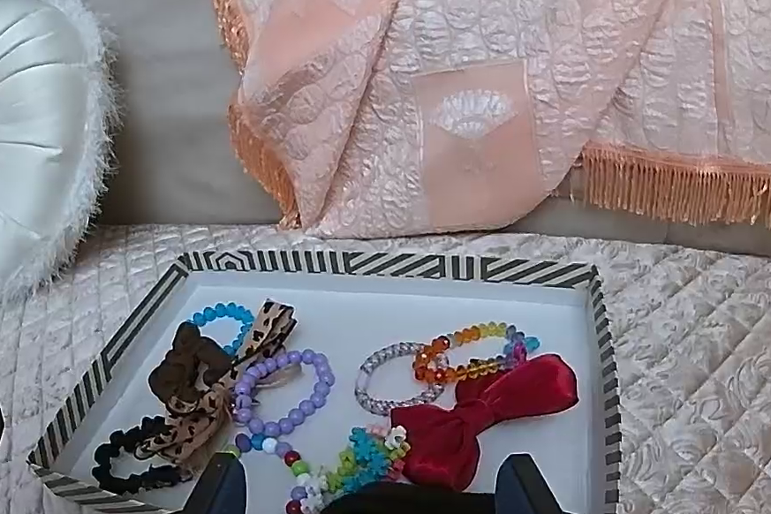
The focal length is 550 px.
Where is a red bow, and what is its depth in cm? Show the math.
Position in the image: (443, 457)
Opposite edges: (405, 458), (575, 389)
Apparent size = sqrt((575 - 405)^2 + (458 - 389)^2) = 183 px
True size: about 9.8 cm
Distance = focal length * true size / apparent size = 550 * 9.8 / 183 = 29.5 cm
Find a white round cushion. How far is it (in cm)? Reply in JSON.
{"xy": [2, 165], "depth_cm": 44.6}
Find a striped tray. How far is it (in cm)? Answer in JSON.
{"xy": [355, 301], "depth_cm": 41.0}
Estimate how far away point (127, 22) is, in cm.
48.9
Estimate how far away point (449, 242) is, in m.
0.471
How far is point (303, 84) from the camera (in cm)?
43.1
